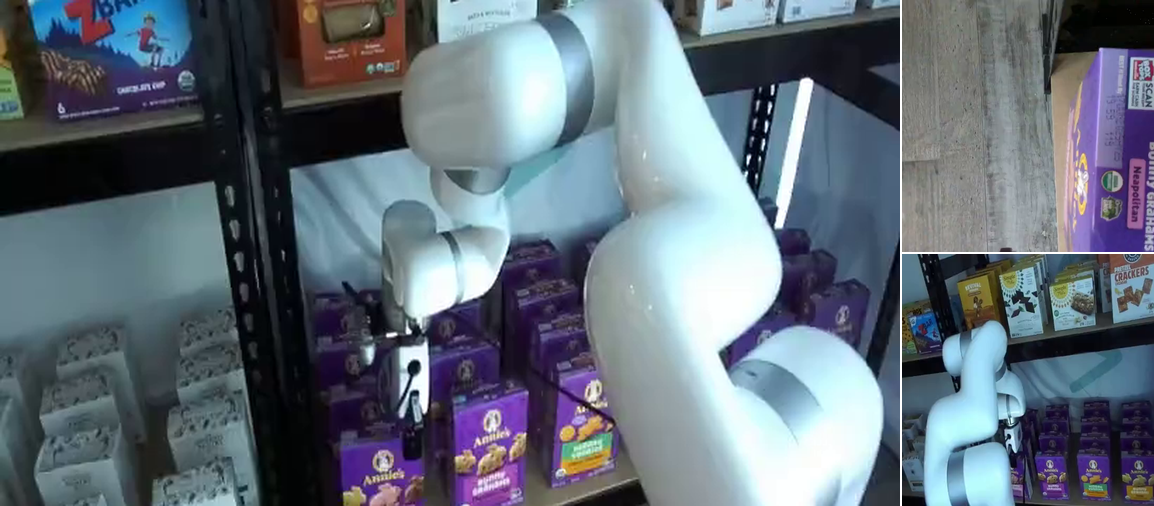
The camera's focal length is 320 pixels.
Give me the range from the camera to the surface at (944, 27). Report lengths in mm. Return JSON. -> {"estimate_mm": 437}
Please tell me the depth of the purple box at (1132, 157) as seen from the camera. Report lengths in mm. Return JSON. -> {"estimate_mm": 145}
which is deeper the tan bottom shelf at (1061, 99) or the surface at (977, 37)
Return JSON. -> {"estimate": "surface at (977, 37)"}
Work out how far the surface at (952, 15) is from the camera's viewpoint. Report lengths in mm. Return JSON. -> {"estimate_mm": 438}
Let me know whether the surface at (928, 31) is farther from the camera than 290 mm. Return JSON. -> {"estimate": true}
